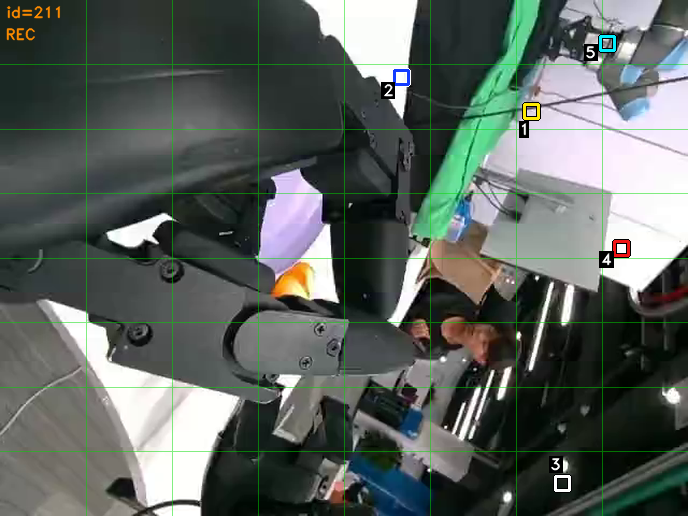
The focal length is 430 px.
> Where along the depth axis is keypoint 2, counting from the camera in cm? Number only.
61
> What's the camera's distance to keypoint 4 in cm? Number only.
200
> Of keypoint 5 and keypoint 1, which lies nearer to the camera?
keypoint 5
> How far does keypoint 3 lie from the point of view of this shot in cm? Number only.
373
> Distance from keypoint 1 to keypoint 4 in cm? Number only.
80
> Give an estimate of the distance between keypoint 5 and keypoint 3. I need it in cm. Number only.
392
